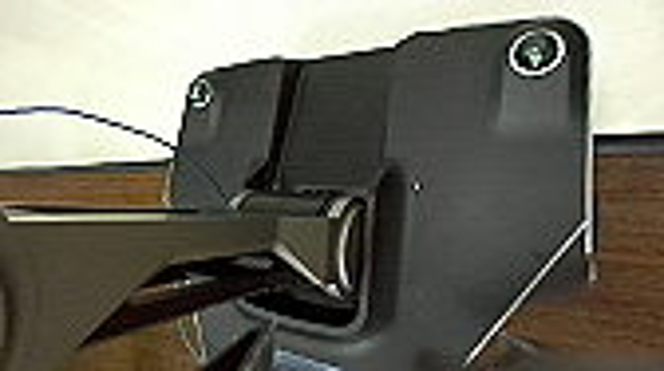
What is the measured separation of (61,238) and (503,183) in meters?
0.409

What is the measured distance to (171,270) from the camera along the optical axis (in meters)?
0.274

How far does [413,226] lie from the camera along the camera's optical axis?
1.443 ft

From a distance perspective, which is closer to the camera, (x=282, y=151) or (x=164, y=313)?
(x=164, y=313)

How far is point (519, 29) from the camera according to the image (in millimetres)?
427

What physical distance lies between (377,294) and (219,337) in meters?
0.324

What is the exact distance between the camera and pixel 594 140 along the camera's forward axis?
1.828 feet

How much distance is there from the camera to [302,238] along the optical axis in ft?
1.154

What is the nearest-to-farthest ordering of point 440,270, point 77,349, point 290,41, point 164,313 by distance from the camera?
1. point 77,349
2. point 164,313
3. point 440,270
4. point 290,41

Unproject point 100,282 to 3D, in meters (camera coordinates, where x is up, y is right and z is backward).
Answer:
(-0.050, -0.118, -0.182)

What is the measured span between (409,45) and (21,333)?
48.2 centimetres

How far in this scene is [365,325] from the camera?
0.422 metres

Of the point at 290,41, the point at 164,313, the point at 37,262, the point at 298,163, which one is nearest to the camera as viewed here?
the point at 37,262

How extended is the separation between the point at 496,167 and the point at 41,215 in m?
0.416

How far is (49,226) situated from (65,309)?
0.041 meters

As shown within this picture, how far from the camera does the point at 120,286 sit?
0.625 ft

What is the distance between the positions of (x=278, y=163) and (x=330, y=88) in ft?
0.494

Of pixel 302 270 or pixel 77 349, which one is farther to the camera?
pixel 302 270

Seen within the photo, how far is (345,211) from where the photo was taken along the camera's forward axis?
401mm

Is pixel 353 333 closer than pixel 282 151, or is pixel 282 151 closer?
pixel 353 333

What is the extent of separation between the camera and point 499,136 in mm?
422

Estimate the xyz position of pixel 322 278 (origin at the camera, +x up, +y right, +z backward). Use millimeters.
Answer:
(-98, -10, -378)

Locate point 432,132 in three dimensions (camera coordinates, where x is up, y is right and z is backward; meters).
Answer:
(0.068, 0.128, -0.453)
